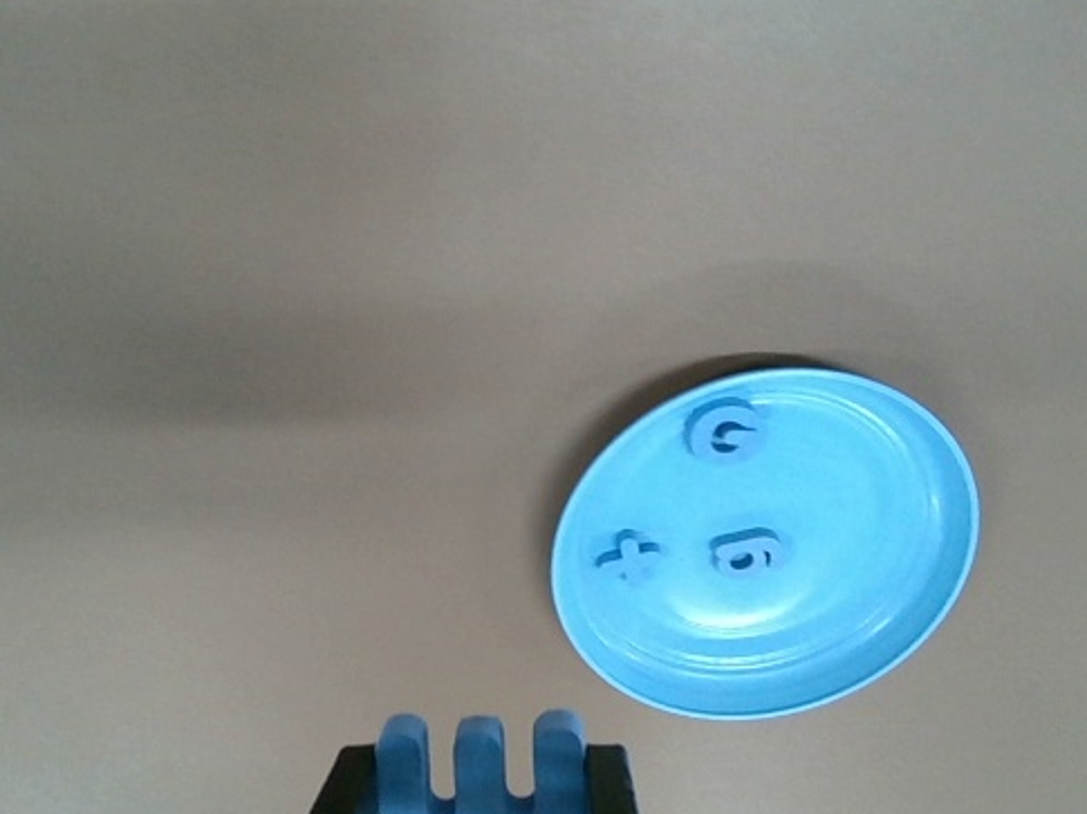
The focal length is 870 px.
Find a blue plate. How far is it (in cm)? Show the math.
Location: (893, 516)
Opposite edges: (563, 624), (967, 463)
Span in pixels = sqrt((967 - 563)**2 + (624 - 463)**2) = 435 px
True span ~ 19.6 cm
Depth = focal length * true span / span in pixels = 870 * 19.6 / 435 = 39.2 cm
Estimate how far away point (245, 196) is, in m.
0.338
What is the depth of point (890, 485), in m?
0.406
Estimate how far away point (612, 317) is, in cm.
36.7
